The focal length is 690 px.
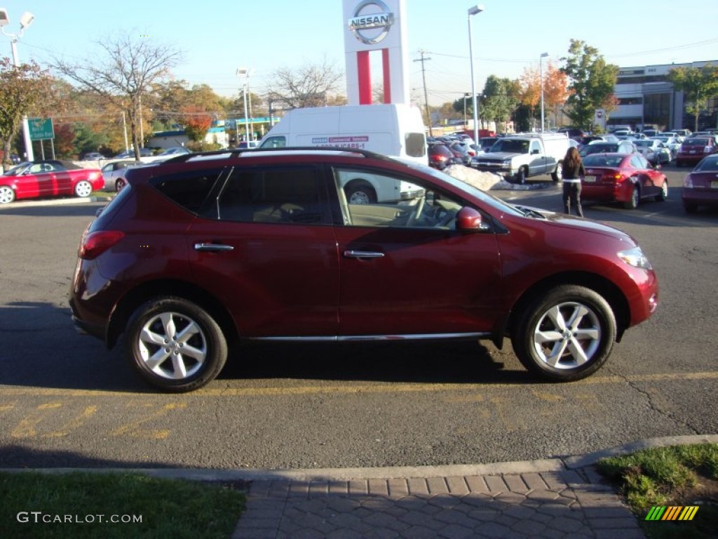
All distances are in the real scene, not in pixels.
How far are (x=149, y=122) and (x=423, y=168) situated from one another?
68814mm

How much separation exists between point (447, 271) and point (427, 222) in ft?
1.37

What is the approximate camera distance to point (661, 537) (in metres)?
3.14

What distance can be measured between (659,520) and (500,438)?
125 centimetres

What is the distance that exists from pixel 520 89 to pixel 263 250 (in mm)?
76154

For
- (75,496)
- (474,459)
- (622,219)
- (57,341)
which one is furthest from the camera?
(622,219)

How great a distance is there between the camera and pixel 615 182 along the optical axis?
1720 centimetres

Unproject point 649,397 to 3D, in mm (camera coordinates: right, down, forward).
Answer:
(2125, 935, 5012)

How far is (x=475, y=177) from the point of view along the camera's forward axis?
24391 millimetres

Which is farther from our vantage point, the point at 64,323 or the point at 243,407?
the point at 64,323

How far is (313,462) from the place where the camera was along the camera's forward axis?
417 centimetres

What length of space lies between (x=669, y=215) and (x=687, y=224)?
170cm

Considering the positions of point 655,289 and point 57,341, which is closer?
point 655,289

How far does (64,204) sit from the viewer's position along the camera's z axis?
2309cm

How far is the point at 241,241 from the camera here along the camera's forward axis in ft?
16.9

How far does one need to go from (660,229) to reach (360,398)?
35.7 ft

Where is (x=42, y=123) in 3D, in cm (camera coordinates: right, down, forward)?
(-1362, -629, 2950)

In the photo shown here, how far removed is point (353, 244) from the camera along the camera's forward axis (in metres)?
5.12

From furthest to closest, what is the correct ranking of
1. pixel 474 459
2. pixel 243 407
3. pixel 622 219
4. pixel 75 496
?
pixel 622 219, pixel 243 407, pixel 474 459, pixel 75 496

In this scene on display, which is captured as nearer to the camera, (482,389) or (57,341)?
(482,389)

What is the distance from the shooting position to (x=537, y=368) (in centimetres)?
527

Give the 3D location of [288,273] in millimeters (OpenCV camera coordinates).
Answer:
(-530, 29, 5152)

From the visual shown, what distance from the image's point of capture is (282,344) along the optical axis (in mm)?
5426
